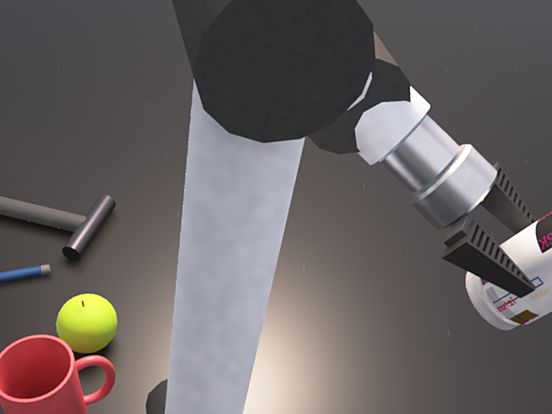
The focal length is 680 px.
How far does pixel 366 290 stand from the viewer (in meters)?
0.91

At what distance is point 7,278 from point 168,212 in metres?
0.24

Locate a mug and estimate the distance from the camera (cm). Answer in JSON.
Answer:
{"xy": [43, 373], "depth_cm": 72.6}

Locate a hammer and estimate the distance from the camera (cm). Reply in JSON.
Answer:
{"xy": [64, 221], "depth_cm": 93.8}

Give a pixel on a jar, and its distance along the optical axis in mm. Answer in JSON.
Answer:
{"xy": [534, 267], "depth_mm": 531}

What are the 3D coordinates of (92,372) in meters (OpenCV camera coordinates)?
(-0.213, 0.193, 0.787)

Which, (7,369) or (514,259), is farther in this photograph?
(7,369)

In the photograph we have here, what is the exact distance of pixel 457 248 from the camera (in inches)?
19.97

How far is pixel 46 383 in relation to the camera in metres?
0.74

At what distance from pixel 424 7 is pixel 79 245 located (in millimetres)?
1016

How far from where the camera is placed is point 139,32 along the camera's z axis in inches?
54.41

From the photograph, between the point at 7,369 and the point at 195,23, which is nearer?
the point at 195,23

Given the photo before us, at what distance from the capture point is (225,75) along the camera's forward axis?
312 mm

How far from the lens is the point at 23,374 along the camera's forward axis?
70.9 cm

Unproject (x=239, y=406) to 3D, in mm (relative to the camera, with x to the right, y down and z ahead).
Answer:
(-30, 162, 551)

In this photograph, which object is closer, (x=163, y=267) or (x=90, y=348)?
(x=90, y=348)

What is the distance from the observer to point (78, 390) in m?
0.68

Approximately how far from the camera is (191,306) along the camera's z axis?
1.510 ft

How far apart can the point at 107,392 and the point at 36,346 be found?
0.09 metres

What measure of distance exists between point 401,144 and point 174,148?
63.5 centimetres
